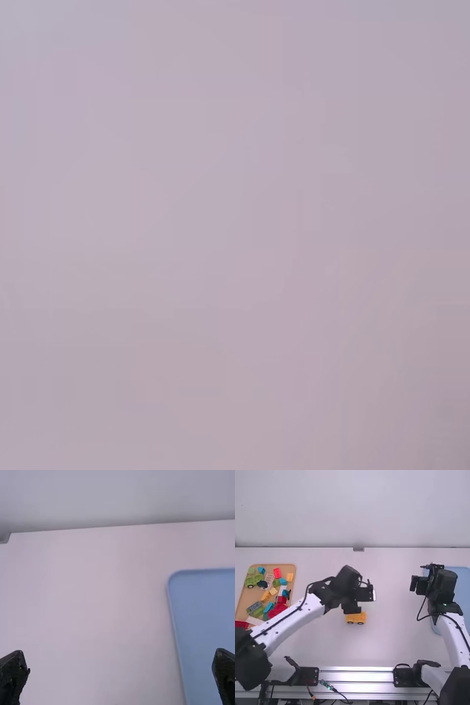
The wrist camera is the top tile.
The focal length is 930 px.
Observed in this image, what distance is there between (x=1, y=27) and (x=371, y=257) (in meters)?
0.170

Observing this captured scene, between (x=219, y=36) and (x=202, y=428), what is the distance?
128mm

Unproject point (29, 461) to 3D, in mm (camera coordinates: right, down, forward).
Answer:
(-74, 82, 331)

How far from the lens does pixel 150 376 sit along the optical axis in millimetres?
312

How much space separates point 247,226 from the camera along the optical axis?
30.3 cm

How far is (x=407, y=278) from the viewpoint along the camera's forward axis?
0.276 m

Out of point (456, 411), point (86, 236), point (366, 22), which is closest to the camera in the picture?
point (456, 411)

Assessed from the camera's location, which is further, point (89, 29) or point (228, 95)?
point (89, 29)

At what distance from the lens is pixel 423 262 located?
0.274m

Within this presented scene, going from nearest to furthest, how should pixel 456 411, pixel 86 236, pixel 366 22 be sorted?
pixel 456 411 < pixel 366 22 < pixel 86 236

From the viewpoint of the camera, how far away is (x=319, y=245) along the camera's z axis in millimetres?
290

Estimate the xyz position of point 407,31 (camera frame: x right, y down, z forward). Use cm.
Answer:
(5.2, -6.0, 28.7)

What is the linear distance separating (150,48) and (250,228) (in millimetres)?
74

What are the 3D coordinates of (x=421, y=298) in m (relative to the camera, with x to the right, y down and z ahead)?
(0.055, 0.019, 0.273)

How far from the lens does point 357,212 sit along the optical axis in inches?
11.26

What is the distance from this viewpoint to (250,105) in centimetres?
30.8

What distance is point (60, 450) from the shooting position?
1.067 feet

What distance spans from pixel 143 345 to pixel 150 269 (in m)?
0.026

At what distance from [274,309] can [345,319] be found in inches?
0.96

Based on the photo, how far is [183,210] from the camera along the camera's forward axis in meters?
0.315

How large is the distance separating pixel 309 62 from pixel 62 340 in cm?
12.8

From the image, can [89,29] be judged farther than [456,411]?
Yes
